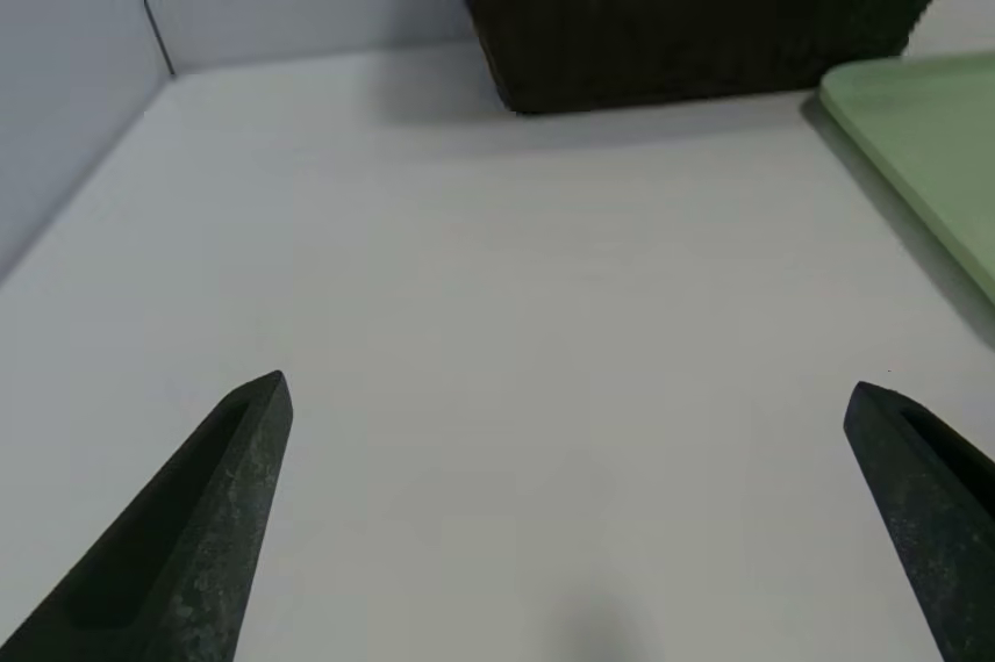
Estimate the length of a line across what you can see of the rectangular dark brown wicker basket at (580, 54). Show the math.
Actual size ≈ 22.6 cm
Opposite edges: (487, 56), (886, 56)
Apparent size = 886 - 487 = 399 px
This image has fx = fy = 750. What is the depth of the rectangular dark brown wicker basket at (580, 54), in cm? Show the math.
Distance = focal length × actual size / apparent size = 750 × 22.6 / 399 = 42.5 cm
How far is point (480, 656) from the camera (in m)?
0.199
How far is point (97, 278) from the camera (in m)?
0.374
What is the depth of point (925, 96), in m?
0.413
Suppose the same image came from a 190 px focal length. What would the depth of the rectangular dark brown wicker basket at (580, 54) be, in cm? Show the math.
Distance = focal length × actual size / apparent size = 190 × 22.6 / 399 = 10.8 cm
